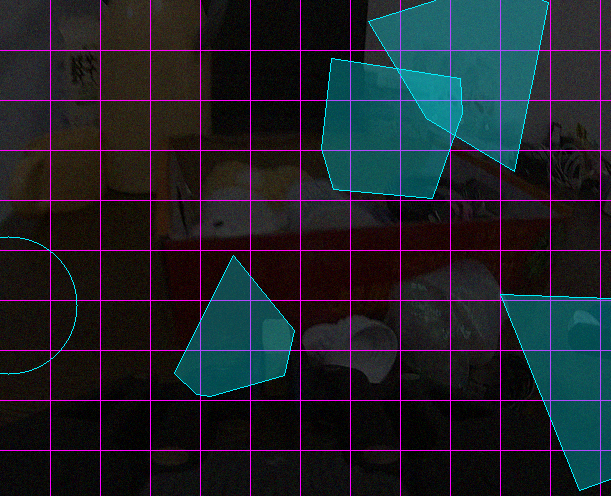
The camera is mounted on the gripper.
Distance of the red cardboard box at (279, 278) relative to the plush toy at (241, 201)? 3.5 inches.
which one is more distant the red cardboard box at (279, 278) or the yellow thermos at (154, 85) The yellow thermos.
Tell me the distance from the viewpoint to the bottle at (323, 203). 8.2 inches.
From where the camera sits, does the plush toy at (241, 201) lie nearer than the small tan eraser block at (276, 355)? No.
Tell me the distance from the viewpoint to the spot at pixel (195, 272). 6.1 inches.
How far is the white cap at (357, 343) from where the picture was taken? 6.0 inches.
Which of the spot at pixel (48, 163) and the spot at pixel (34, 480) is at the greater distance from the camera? The spot at pixel (48, 163).
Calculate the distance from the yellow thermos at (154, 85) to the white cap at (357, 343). 12.8 inches.
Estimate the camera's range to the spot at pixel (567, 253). 13.8 inches.
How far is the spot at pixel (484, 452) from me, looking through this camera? 2.2 inches.
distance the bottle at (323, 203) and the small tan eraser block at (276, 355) 4.1 inches.
